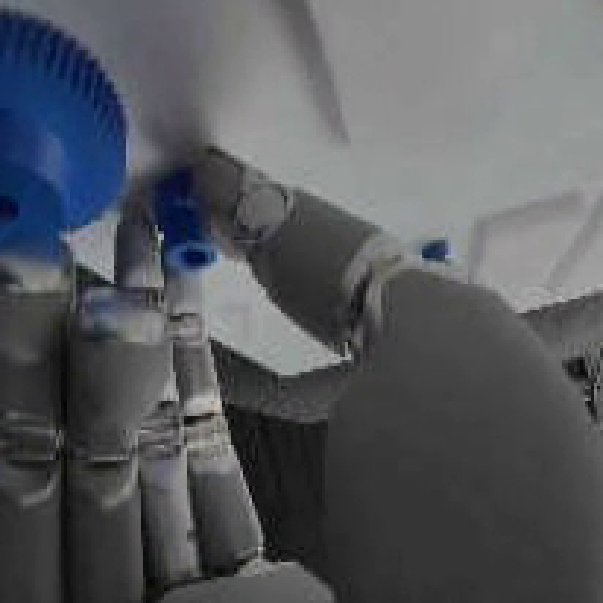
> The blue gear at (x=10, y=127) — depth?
It's about 0.066 m away.
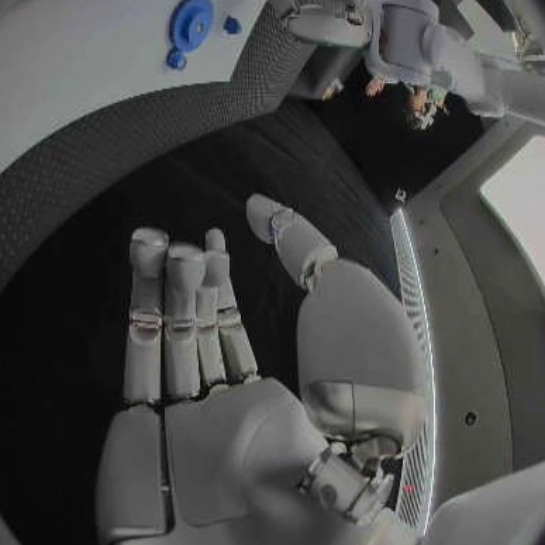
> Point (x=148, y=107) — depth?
It's about 0.182 m away.
